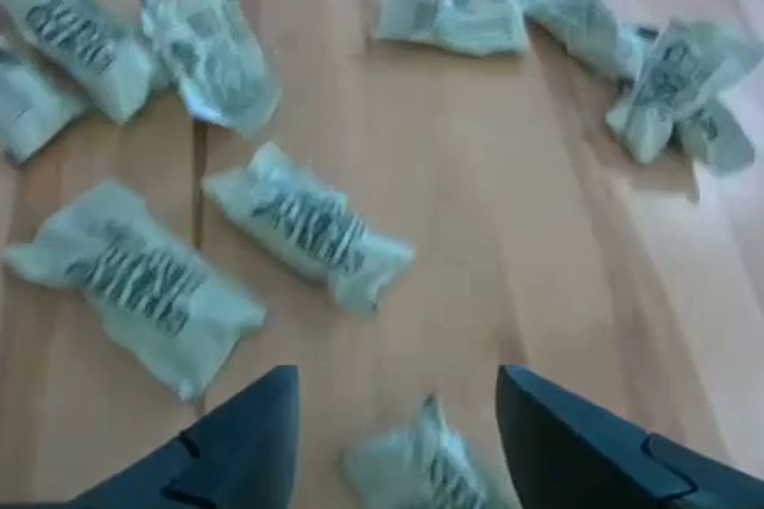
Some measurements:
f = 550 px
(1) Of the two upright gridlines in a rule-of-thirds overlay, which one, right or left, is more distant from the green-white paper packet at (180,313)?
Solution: right
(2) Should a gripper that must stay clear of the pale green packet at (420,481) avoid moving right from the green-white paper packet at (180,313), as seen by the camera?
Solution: yes
